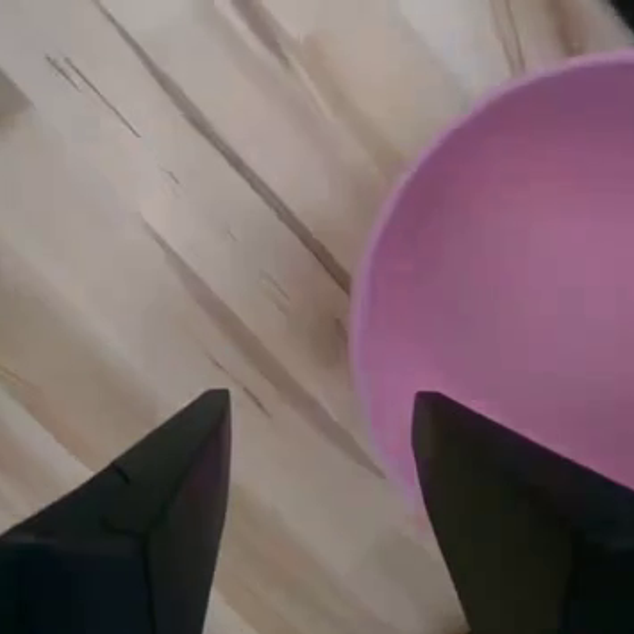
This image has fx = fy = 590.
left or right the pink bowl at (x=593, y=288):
right
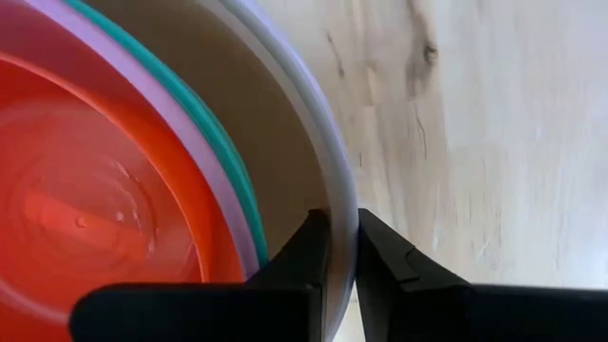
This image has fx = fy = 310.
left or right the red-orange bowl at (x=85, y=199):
left
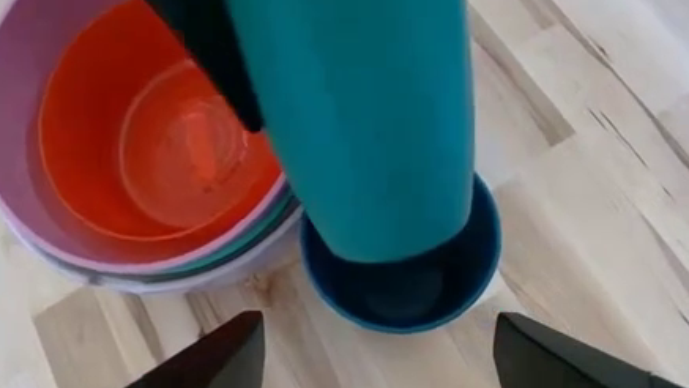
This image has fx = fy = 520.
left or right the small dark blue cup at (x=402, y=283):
right
